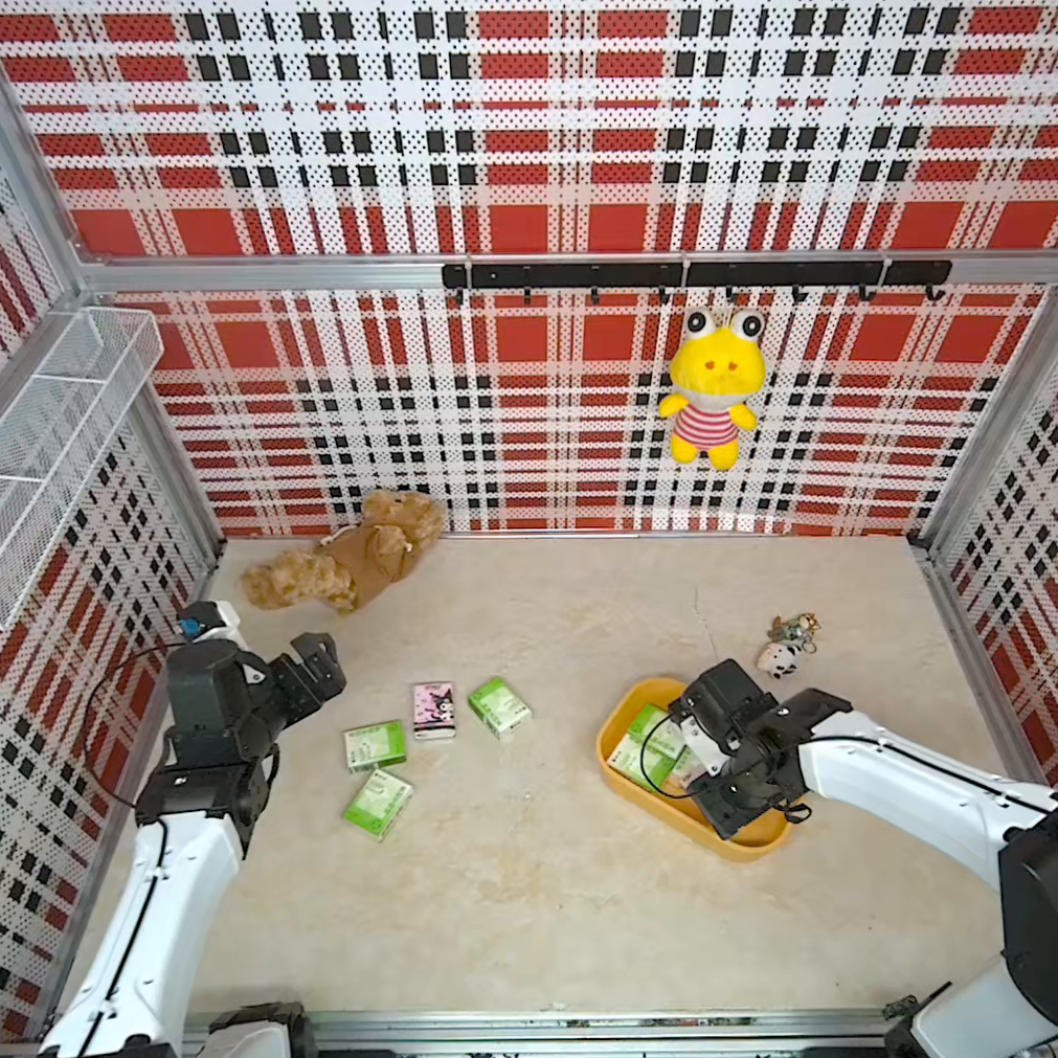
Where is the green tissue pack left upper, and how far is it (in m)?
(378, 744), 0.973 m
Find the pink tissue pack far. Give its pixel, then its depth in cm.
(433, 704), 101.3 cm
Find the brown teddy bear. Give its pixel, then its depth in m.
(395, 530), 1.069 m
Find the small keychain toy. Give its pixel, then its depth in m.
(778, 656), 1.069 m
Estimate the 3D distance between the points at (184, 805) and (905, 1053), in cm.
63.5
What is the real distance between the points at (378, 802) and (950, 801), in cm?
63.5
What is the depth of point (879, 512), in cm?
125.0
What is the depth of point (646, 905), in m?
0.881
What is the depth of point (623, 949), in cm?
85.0
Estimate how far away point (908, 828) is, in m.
0.555
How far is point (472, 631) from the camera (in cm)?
113.3
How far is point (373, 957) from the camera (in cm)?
84.0
